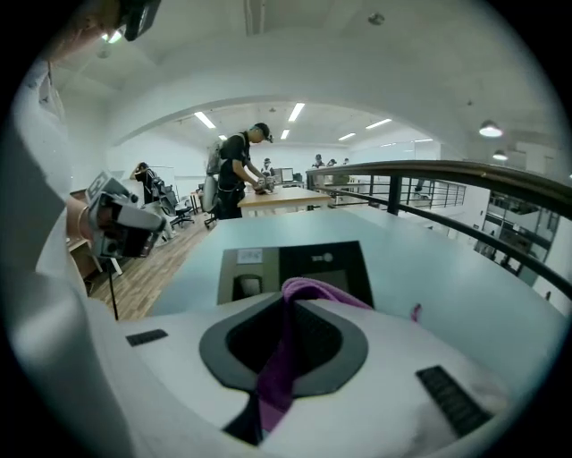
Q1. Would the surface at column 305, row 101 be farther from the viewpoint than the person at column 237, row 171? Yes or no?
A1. yes

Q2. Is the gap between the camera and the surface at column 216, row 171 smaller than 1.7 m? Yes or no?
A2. yes

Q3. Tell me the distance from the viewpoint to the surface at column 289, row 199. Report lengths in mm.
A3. roughly 1117 mm

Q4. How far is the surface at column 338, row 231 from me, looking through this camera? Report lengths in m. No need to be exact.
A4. roughly 0.42 m

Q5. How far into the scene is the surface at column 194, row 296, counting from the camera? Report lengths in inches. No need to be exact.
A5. roughly 8 in

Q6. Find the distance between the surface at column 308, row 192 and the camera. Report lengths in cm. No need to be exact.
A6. roughly 143 cm

